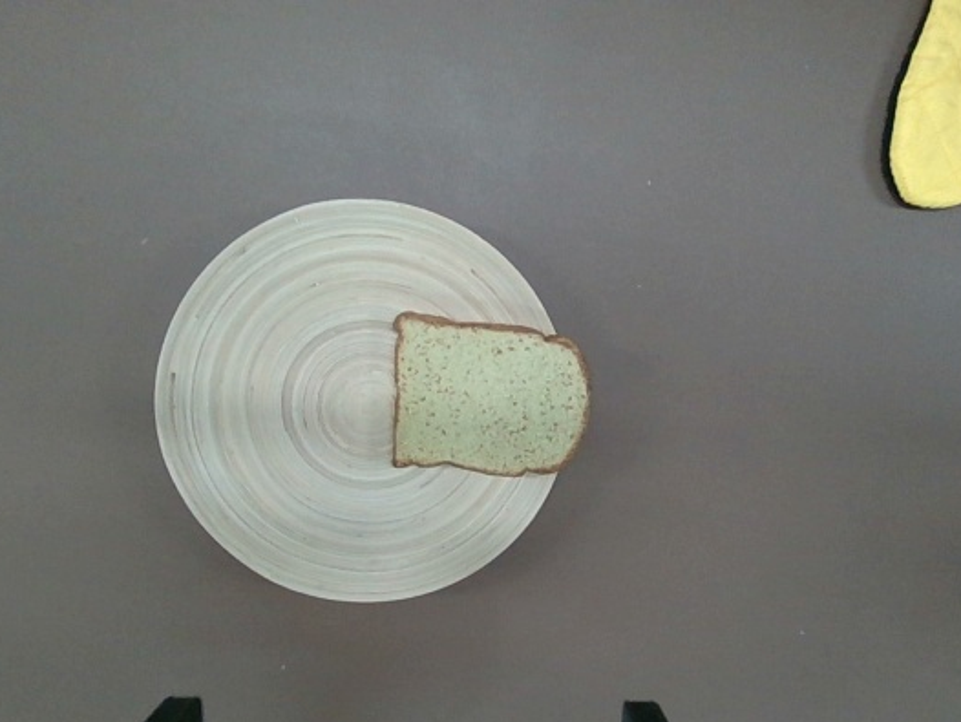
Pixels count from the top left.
which way should the gripper go, right or left, to line up with the bread near (494, 397)?
right
Toward the plate near (274, 382): must the bread near (494, 397) shift left or right in the frame?
left
Which vertical image direction should the gripper follow to keep its distance from the plate near (274, 382)?
down
